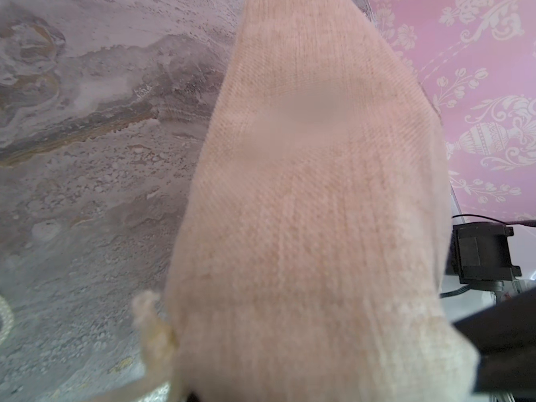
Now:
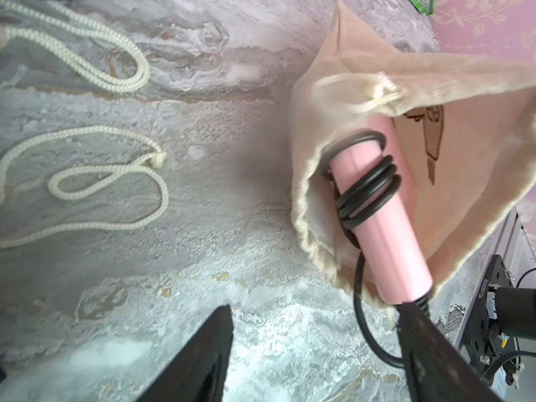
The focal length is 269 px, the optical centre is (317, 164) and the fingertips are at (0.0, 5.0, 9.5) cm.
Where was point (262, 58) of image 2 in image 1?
[129, 61]
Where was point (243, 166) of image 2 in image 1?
[125, 221]
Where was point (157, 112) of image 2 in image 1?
out of view
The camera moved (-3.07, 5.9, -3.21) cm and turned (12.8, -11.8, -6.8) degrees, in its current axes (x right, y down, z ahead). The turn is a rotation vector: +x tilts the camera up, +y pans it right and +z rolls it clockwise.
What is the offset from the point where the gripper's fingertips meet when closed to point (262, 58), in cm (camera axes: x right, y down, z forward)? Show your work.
Same point in image 1: (129, 61)
Lens distortion: small
With the camera's turn undone = (129, 61) rotated by (-12.8, 11.8, 6.8) degrees = (218, 117)
Parallax in y = 117 - 58 = 59 px
Pixels from centre = 117 - 164 = -47 px
Depth = (focal length * move down - pixels from centre * move ahead) / parallax = (269 * 5.9 - (-47) * (-3.21)) / 59 = (1587.1 - 150.87) / 59 = 1436.23 / 59 = 24.3 cm
Right of the camera: about -5.0 cm
Down from the camera: about -9.0 cm
Offset = (right, down, depth) - fingertips = (-5.0, -9.0, 24.3) - (0.0, 5.0, 9.5) = (-5.0, -14.0, 14.8) cm
Would closing now pinch that exact spot? no
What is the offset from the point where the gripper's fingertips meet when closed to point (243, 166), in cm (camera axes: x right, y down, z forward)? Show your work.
Same point in image 1: (125, 221)
Lens distortion: small
With the camera's turn undone = (125, 221) rotated by (-12.8, 11.8, 6.8) degrees = (182, 257)
Parallax in y = 257 - 166 = 91 px
Pixels from centre = 257 - 164 = 93 px
Depth = (focal length * move down - pixels from centre * move ahead) / parallax = (269 * 5.9 - 93 * (-3.21)) / 91 = (1587.1 - (-298.53)) / 91 = 1885.63 / 91 = 20.7 cm
Right of the camera = (x - centre x) * depth / focal length = (243 - 317) * 20.7 / 269 = -5.7 cm
Down from the camera = (y - centre y) * depth / focal length = (166 - 164) * 20.7 / 269 = 0.2 cm
Offset = (right, down, depth) - fingertips = (-5.7, 0.2, 20.7) - (0.0, 5.0, 9.5) = (-5.7, -4.8, 11.2) cm
Would closing now pinch that exact spot? no
